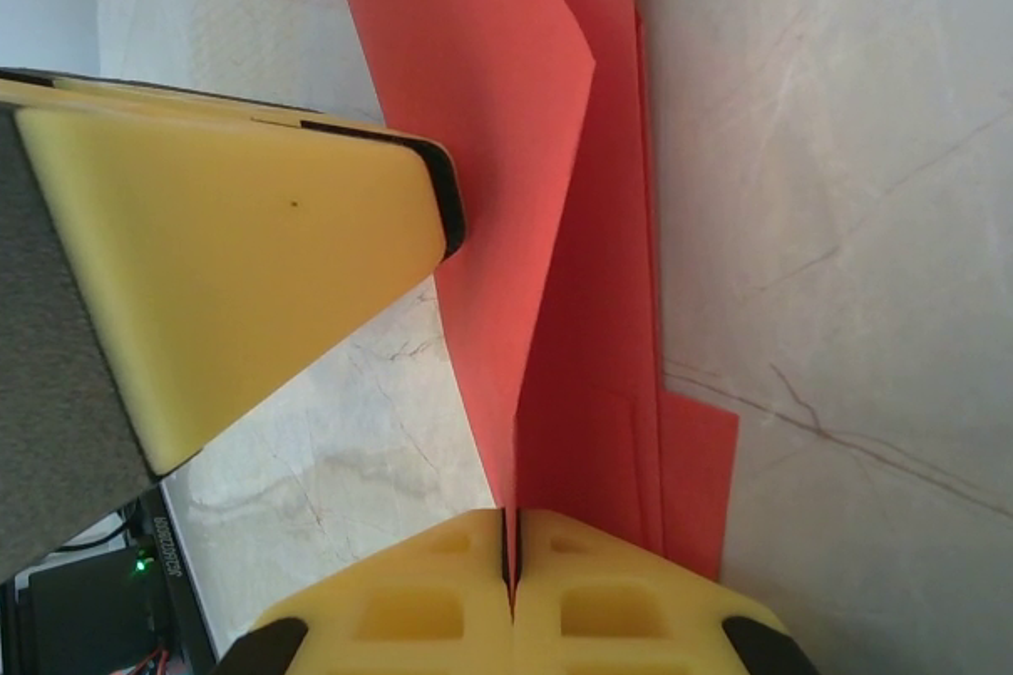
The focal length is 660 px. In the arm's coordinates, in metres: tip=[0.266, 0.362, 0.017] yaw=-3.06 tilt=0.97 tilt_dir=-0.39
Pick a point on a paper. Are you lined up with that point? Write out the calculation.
Paper: at (489, 0)
Spot straight below the gripper: (561, 527)
Offset right in the picture ≈ -0.003 m
Offset up in the picture ≈ 0.075 m
Picture right, in the arm's axes = (cos(yaw), sin(yaw)) = (cos(-3.06), sin(-3.06)) = (-0.997, -0.082)
Picture up, in the arm's axes = (-sin(yaw), cos(yaw)) = (0.082, -0.997)
Move = offset right · picture right + offset up · picture up = -0.003 · (-0.997, -0.082) + 0.075 · (0.082, -0.997) = (0.009, -0.075) m
New position = tip + move = (0.266, 0.362) + (0.009, -0.075) = (0.275, 0.287) m
Distance to move = √(0.009² + (-0.075)²) = 0.076 m
Lined up (within 0.02 m)? 0.076 ≥ 0.02, so no
